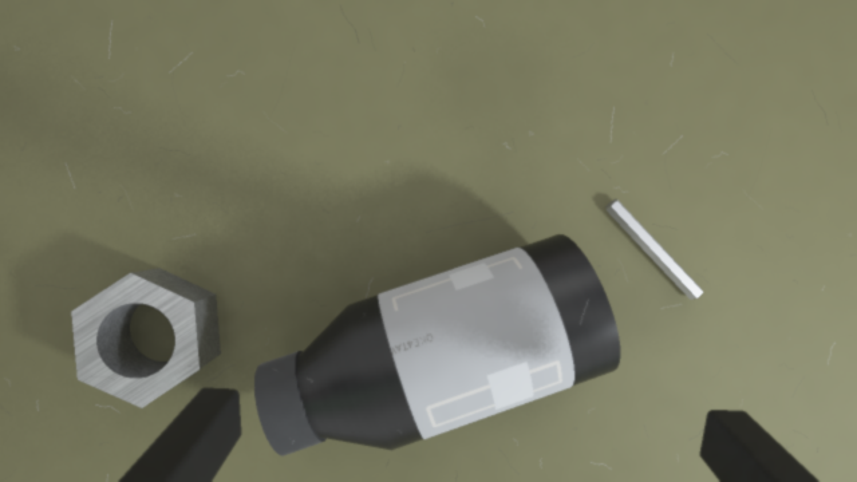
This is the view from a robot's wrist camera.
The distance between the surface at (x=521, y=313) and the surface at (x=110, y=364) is 13.4 centimeters.
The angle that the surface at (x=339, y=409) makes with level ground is 28°.
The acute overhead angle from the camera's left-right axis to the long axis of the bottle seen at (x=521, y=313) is 18°.
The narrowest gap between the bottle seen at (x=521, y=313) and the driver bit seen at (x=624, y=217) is 2.8 centimeters.
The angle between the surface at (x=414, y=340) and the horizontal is 27°.
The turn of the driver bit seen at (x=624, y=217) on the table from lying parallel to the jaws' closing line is 43°.
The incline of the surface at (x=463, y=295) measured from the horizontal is 48°.
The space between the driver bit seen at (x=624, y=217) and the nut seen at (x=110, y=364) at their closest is 15.0 centimeters.
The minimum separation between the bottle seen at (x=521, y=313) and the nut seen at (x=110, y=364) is 2.0 centimeters.
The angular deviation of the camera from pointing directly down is 4°.
